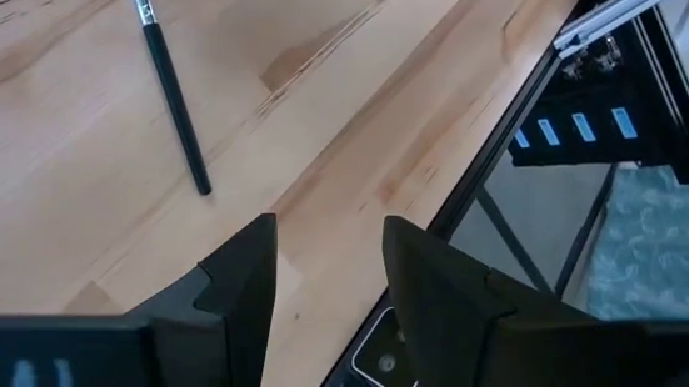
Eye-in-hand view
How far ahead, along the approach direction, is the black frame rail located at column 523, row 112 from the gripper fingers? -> It's 22.9 cm.
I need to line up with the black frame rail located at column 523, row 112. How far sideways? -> Should be 17.1 cm right.
